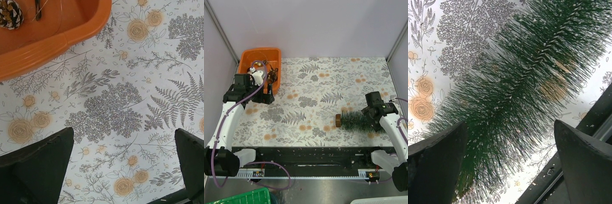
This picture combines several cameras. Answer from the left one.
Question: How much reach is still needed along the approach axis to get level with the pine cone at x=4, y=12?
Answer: Roughly 18.2 centimeters.

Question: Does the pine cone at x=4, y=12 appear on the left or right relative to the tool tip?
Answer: Left.

